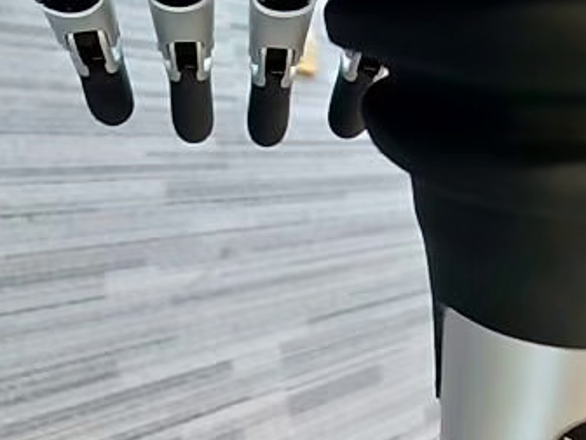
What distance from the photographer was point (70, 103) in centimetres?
62.1

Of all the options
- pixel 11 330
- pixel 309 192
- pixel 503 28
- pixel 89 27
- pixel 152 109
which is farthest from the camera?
pixel 309 192

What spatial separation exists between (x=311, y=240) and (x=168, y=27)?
72.9 cm

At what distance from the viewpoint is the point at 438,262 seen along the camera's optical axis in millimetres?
70

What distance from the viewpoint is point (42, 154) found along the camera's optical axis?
1.940 feet

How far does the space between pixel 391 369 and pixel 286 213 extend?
0.348 metres

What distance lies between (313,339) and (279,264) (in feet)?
0.435

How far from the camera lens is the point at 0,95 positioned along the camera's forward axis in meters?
0.568

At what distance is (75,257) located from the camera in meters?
0.604

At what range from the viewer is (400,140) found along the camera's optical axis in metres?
0.065

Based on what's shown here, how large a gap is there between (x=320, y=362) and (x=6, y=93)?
0.580 meters

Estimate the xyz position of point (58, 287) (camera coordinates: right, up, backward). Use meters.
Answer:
(-0.264, -0.076, -0.587)

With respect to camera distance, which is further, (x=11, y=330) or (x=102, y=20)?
(x=11, y=330)

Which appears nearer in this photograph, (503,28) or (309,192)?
(503,28)

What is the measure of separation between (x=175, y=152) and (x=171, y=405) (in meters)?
0.329

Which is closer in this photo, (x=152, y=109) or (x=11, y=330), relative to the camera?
(x=11, y=330)

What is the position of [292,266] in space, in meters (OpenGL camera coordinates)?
(-0.001, -0.071, -0.837)

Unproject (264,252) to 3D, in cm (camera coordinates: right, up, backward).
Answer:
(-4.2, -4.7, -80.2)

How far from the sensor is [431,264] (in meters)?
0.073

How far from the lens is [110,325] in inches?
24.57

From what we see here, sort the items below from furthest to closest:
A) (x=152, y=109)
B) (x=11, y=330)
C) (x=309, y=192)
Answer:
(x=309, y=192) → (x=152, y=109) → (x=11, y=330)

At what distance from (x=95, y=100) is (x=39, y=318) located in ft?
1.567

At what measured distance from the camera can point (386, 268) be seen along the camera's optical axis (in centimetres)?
98.9
